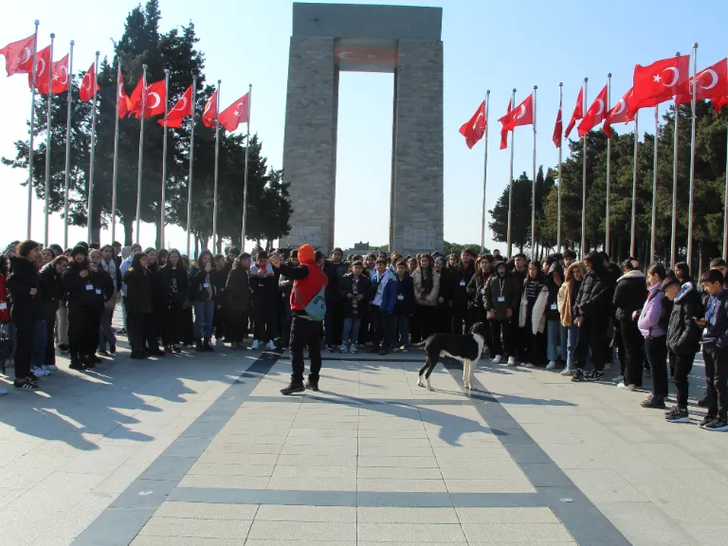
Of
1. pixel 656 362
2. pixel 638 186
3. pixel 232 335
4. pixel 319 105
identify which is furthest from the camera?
pixel 638 186

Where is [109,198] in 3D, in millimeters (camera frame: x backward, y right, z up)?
(-34624, -12161, 3559)

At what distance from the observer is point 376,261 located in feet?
39.4

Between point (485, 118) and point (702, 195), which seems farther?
point (702, 195)

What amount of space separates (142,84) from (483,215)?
10.9m

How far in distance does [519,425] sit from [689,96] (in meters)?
12.5

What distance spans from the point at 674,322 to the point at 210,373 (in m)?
5.48

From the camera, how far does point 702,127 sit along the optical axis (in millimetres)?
36746

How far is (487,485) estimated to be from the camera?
4.64 meters

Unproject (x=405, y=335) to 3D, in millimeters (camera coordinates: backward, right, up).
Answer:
(-11845, 681, -1022)

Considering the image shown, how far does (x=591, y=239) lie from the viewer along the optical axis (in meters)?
54.6

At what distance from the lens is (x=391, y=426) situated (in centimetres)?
633

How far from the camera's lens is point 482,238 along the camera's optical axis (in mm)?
22586

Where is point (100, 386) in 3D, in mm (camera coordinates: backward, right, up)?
(-8139, -2951, -1271)

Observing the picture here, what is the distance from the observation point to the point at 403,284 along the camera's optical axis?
11.2 m

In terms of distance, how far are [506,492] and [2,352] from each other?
6334mm

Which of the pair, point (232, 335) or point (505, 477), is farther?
point (232, 335)

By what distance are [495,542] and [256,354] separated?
7609mm

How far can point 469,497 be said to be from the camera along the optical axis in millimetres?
4416

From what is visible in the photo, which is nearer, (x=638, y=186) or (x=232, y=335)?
(x=232, y=335)

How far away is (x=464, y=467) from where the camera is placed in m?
5.04

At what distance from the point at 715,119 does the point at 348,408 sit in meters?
35.3

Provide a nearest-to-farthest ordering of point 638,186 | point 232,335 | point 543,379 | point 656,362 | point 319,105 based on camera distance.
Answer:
point 656,362 < point 543,379 < point 232,335 < point 319,105 < point 638,186
